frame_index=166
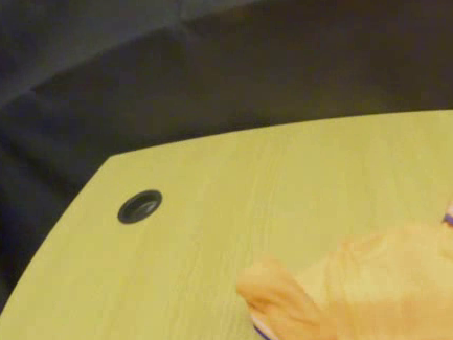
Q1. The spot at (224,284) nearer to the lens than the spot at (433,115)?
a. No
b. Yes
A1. b

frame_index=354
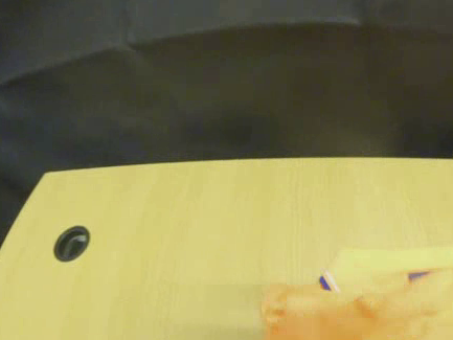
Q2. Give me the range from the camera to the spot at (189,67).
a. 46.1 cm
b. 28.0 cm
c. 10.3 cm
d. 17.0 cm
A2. a

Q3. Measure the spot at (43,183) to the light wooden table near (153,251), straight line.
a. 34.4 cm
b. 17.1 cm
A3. a

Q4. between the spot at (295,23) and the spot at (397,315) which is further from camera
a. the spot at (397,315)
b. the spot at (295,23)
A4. b

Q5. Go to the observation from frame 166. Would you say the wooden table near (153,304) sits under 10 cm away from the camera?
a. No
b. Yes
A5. a

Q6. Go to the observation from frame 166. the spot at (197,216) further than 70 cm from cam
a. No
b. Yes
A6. a

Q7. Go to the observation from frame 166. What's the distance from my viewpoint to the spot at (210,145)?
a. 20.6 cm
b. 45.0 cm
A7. b

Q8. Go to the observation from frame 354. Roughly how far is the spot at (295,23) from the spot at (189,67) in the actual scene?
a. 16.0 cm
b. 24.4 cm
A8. a

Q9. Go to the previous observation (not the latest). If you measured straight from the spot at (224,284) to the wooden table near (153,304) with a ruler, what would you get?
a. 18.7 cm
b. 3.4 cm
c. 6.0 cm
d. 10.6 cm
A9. c

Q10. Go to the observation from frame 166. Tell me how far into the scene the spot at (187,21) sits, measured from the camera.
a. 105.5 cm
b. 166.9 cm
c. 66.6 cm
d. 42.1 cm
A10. d

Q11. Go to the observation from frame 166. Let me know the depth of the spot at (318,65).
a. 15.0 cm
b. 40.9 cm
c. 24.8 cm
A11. b

